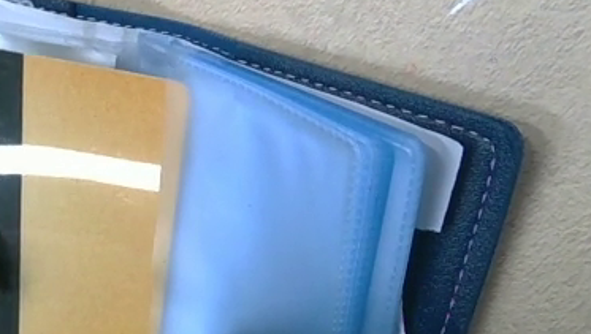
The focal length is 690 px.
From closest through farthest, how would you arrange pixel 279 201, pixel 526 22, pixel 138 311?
pixel 526 22, pixel 279 201, pixel 138 311

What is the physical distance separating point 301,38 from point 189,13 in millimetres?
29

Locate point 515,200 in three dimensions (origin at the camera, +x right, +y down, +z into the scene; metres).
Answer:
(0.037, 0.006, 0.120)

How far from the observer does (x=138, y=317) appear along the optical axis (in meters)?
0.16

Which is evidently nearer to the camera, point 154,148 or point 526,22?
point 526,22

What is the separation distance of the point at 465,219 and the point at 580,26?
3.5 centimetres

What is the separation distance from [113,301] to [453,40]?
0.10m

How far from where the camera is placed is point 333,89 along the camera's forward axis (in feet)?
0.43

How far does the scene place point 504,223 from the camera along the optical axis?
0.12 m

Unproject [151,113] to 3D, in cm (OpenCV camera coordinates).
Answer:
(-3.0, -1.1, 14.1)

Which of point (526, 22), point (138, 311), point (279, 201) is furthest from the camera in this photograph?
point (138, 311)

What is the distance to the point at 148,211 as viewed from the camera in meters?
0.15

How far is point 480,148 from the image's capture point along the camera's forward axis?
0.12 meters

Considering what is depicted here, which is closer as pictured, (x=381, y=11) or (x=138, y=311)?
(x=381, y=11)

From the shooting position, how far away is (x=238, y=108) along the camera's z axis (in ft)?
0.44

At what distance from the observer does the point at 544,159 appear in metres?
0.12

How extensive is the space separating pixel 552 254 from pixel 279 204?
0.161ft

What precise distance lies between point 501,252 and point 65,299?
0.323 feet

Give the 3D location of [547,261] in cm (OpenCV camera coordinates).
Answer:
(4.2, 1.6, 11.9)

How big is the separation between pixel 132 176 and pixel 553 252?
8.4cm

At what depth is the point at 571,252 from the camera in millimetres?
117

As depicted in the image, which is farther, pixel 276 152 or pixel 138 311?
pixel 138 311

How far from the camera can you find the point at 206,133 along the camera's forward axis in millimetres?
140
